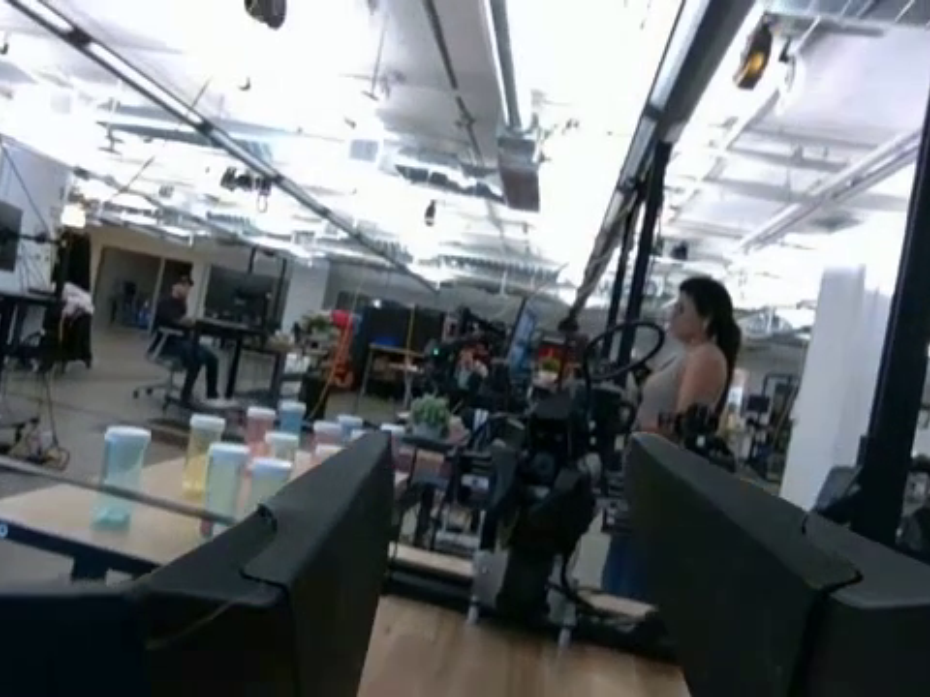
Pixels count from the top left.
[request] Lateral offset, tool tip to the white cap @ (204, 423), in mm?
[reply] 217 mm to the left
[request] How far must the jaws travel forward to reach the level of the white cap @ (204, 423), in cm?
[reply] 34.7 cm
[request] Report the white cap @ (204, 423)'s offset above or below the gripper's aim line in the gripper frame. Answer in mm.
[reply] 164 mm down
